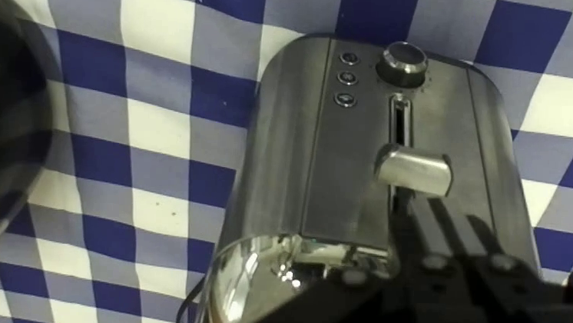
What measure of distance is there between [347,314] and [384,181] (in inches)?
4.72

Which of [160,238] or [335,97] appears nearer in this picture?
[335,97]

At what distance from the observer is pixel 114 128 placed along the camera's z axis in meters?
0.41

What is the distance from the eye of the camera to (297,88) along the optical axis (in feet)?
0.96

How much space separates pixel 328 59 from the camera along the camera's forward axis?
0.31 m

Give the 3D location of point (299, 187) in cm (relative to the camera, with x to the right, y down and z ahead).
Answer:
(0.6, 1.1, 24.1)

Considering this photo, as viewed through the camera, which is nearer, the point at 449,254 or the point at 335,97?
the point at 449,254

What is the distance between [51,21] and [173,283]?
9.53 inches

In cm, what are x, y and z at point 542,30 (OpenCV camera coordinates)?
(14.9, -7.6, 31.9)

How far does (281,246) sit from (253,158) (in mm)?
63

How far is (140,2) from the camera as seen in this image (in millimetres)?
352

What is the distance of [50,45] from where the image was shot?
14.99 inches

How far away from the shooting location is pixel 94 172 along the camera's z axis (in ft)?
1.45

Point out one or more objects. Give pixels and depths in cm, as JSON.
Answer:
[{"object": "knob", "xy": [404, 61], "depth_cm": 28.8}]

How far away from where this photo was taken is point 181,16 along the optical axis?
0.35m

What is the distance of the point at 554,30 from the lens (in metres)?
0.32

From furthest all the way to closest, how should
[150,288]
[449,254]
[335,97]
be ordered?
[150,288]
[335,97]
[449,254]

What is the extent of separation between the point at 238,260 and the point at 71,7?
22.2cm
